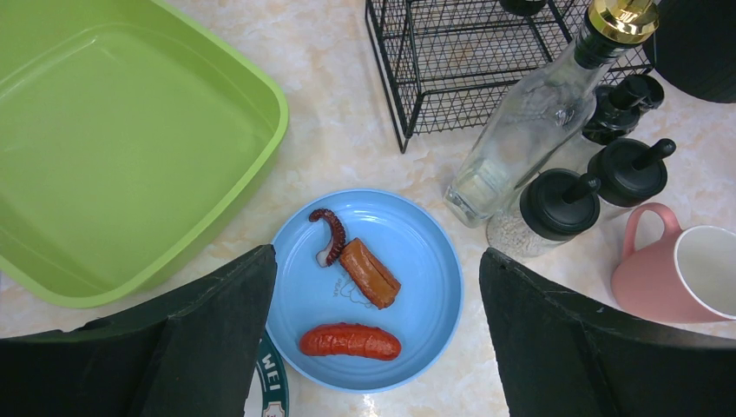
If I nudge the pink mug closer to the black cap @ (558, 203), which way does it travel in the photo, right or left?
Answer:
Left
If the right half of the photo were blacked out, could you still see the pink mug?
Answer:
No
If a vertical line swept across the image from right to left, which would it hit last: the sausage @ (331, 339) or the black cap @ (558, 203)?
Answer:
The sausage
